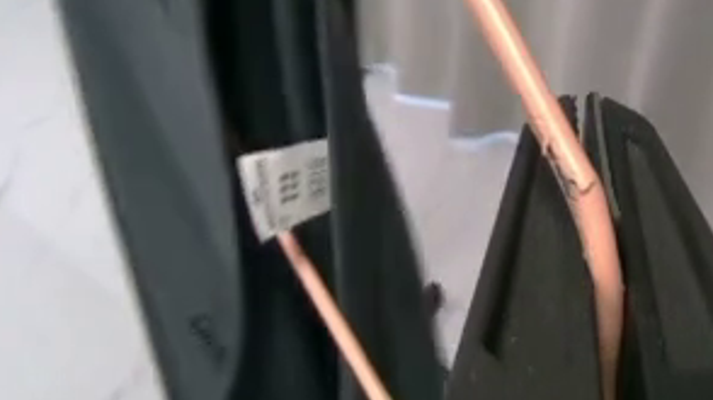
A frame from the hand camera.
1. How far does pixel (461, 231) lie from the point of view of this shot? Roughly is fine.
Pixel (461, 231) sits about 153 cm away.
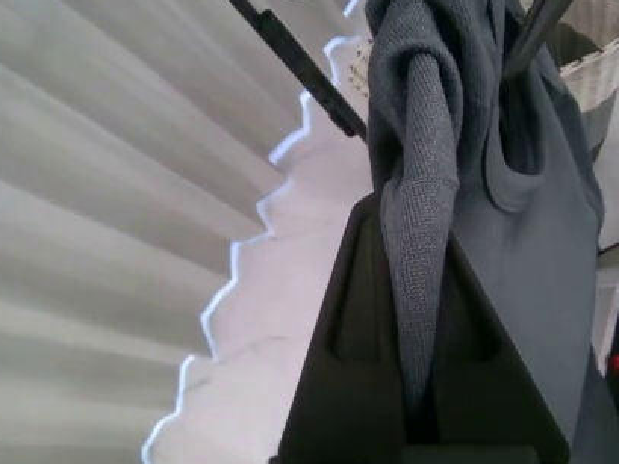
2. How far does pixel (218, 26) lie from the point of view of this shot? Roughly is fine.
Pixel (218, 26) sits about 133 cm away.
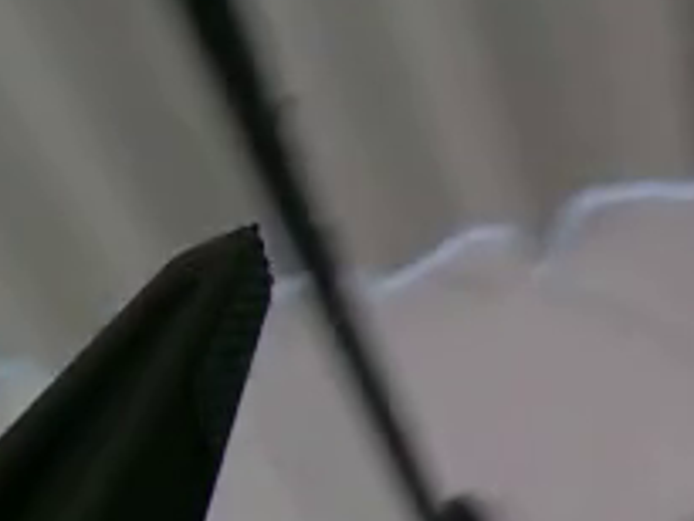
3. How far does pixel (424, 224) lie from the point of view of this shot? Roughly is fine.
Pixel (424, 224) sits about 137 cm away.
